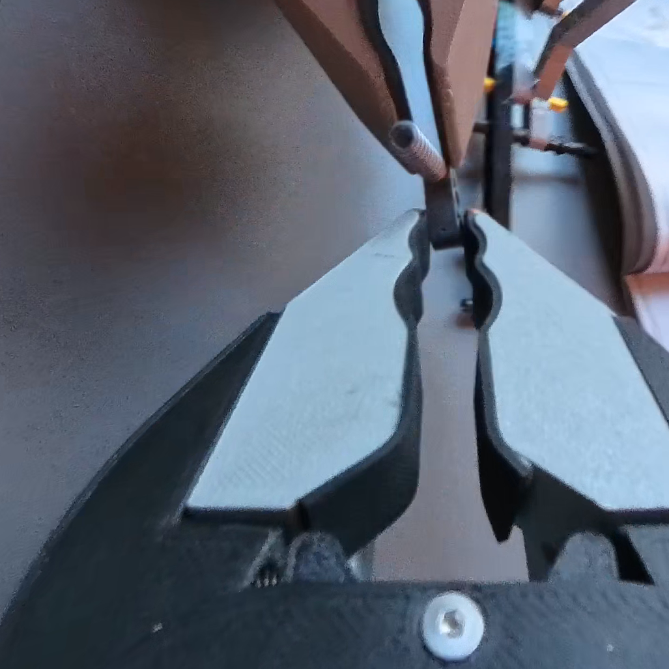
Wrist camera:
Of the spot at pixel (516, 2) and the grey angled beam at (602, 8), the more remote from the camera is the spot at pixel (516, 2).
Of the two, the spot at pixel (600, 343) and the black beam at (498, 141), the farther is the black beam at (498, 141).
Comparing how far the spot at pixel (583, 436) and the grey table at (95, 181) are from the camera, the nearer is the spot at pixel (583, 436).
